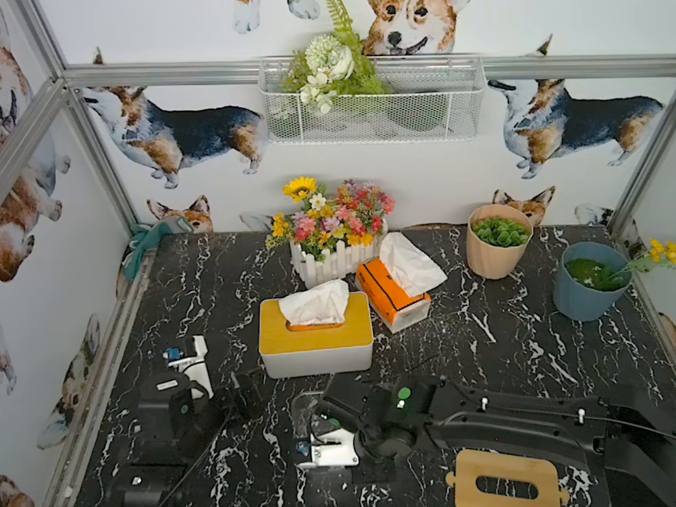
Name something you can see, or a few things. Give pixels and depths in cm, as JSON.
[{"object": "blue pot with yellow flowers", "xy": [593, 277], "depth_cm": 105.1}, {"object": "peach pot with succulent", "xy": [498, 235], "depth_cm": 104.5}, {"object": "teal cloth in corner", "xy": [144, 235], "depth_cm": 120.9}, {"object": "white fence flower planter", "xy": [329, 233], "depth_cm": 103.5}]
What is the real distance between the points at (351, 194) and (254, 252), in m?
0.297
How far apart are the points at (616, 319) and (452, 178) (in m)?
0.472
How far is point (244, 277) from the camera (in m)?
1.159
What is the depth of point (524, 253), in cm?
108.6
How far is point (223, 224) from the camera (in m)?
1.262
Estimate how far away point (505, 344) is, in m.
1.037
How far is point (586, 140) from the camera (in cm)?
110.2
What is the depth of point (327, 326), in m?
0.967
